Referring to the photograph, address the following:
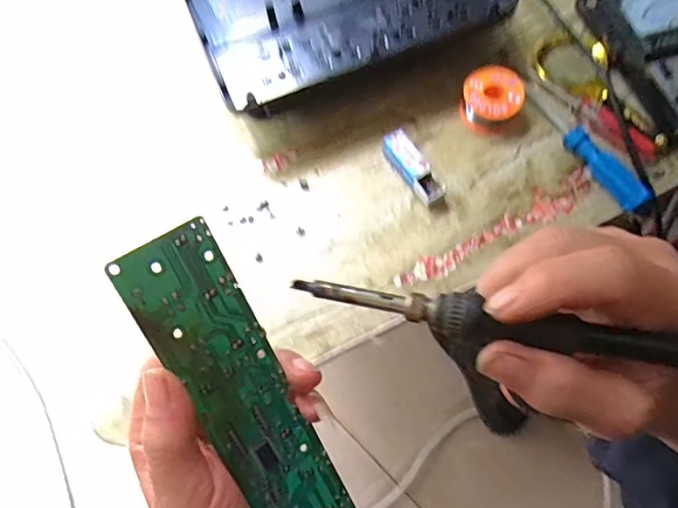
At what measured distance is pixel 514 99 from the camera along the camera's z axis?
1.563 feet

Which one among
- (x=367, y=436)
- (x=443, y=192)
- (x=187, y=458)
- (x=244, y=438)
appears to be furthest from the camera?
(x=367, y=436)

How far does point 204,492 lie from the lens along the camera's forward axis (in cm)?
23.2

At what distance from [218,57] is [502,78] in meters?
0.26

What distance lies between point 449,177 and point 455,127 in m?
0.05

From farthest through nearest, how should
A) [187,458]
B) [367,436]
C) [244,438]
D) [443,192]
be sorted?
[367,436] → [443,192] → [244,438] → [187,458]

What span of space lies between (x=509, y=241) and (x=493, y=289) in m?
0.25

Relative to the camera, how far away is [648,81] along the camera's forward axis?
0.47 meters

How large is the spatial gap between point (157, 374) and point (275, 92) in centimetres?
31.8

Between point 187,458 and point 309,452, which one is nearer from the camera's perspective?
point 187,458

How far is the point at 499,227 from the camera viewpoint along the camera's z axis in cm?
45.7

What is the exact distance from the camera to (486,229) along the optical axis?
457 millimetres

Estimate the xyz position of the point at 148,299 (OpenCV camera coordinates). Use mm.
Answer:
(-81, 20, 221)

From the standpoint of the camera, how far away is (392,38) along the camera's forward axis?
0.48 meters

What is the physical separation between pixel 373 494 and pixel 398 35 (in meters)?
0.67

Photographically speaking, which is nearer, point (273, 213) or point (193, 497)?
point (193, 497)

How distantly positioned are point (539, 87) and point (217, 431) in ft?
1.45

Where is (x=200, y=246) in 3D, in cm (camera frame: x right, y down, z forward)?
(-6.1, -0.3, 23.1)

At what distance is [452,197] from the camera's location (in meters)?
0.47

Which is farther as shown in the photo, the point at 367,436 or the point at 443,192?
the point at 367,436

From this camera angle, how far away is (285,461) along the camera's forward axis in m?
0.27

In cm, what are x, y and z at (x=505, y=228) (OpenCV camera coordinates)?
(14.6, -2.3, 45.7)

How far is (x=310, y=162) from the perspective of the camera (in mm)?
498
